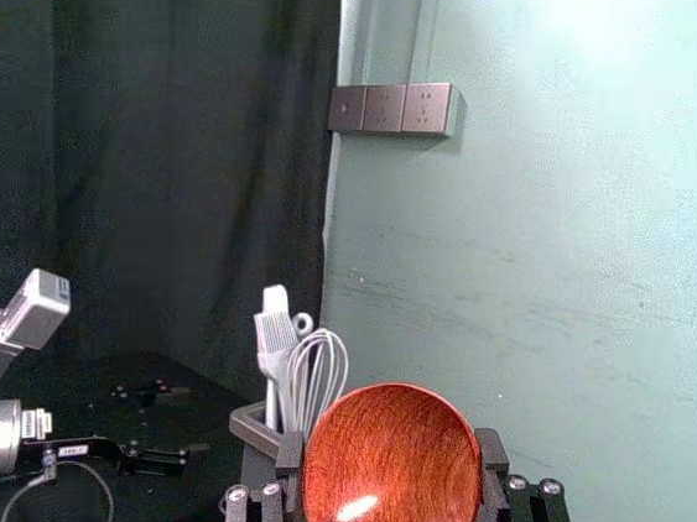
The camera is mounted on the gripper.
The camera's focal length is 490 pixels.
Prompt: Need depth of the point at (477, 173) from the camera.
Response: Somewhere near 84.5cm.

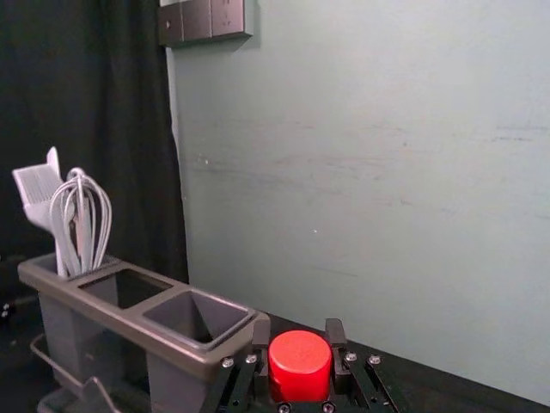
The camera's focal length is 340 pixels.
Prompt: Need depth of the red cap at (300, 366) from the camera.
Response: Somewhere near 12.7cm.

